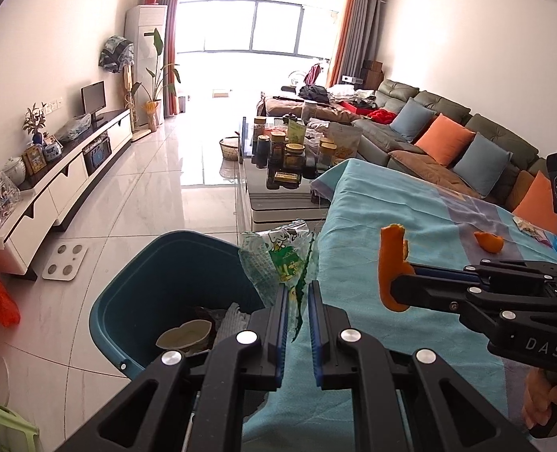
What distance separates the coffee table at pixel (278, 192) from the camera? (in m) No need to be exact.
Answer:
0.94 m
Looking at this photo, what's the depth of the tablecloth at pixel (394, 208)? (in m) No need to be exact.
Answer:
0.32 m
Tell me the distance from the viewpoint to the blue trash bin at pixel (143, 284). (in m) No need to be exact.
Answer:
0.27 m
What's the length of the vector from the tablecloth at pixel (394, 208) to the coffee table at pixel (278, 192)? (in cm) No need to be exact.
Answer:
65 cm
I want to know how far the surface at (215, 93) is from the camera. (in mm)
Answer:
4166 mm
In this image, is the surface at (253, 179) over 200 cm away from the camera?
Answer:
no
